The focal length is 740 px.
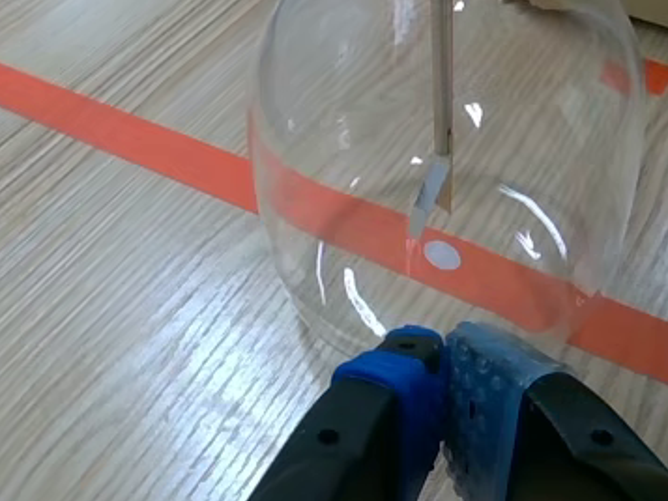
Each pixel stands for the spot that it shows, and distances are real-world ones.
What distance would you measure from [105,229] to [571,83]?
0.513ft

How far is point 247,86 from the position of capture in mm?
289

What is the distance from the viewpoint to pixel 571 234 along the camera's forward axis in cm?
22.0

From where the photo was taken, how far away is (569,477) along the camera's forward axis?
3.82 inches

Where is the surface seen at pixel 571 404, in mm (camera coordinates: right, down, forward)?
(36, 23, 108)

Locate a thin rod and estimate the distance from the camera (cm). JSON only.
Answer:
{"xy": [440, 32], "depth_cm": 13.6}

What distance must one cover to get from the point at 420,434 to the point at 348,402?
2.2 centimetres

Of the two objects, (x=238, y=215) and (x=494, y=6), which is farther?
(x=238, y=215)

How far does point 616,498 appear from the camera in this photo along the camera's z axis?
0.086 metres

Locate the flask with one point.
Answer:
(448,146)

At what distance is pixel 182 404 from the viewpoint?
19.8 cm

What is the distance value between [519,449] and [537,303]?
0.313ft

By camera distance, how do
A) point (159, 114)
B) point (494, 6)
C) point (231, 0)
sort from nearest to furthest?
point (494, 6), point (159, 114), point (231, 0)

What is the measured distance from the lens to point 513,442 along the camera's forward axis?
0.377 ft

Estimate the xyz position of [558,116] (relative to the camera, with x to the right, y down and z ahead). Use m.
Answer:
(0.048, -0.028, 0.157)

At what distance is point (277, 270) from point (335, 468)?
13.2cm

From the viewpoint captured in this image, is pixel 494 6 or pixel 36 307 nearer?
pixel 494 6

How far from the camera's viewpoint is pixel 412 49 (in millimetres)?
141

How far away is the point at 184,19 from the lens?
32.3cm
